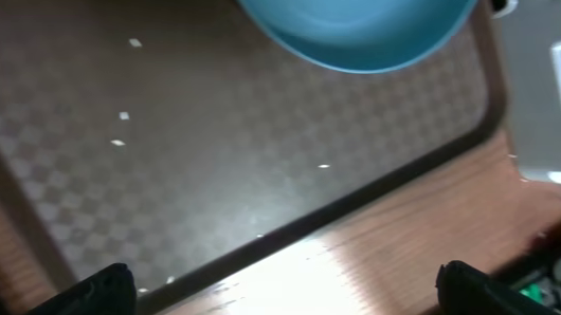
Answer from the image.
Measured from the camera, pixel (402, 298) is 13 inches away.
As far as I can tell, pixel (184, 251) is 11 inches from the camera.
Relative to the camera, pixel (430, 57) sits at a depth of 12 inches.
Of pixel (516, 281) and pixel (71, 221), the one in front from the camera's view is pixel (71, 221).
Pixel (430, 239) has a depth from the camera of 13 inches.
The actual distance between pixel (184, 251) and pixel (402, 298) is close to 8 inches.
From where the picture was taken, pixel (390, 107) is about 12 inches away.
